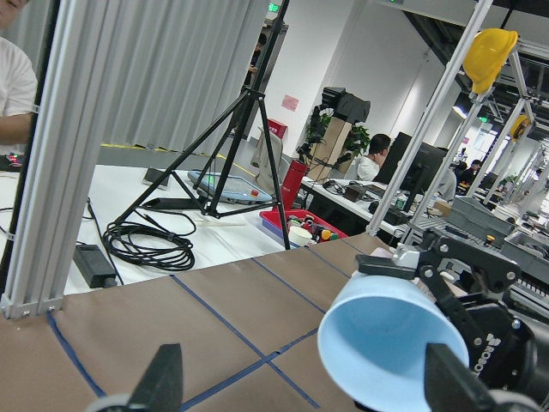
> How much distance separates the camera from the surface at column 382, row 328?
28.5 centimetres.
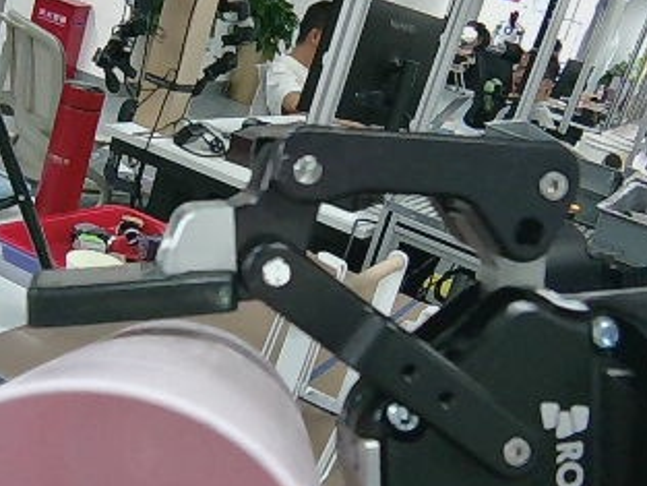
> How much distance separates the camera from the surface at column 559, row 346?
19.1 centimetres.
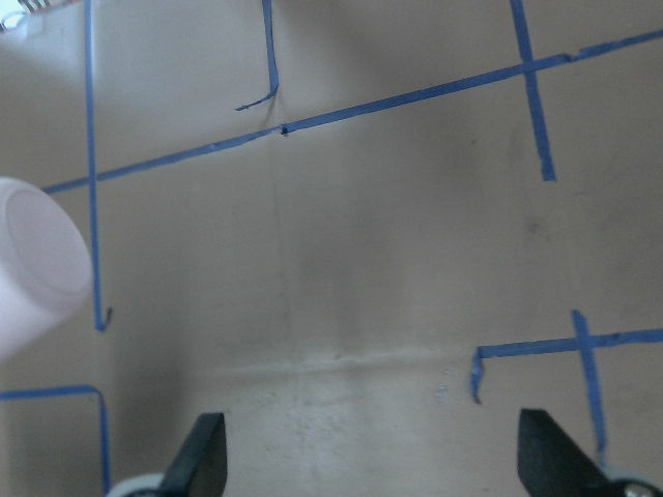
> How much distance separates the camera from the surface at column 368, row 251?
45.3 centimetres.
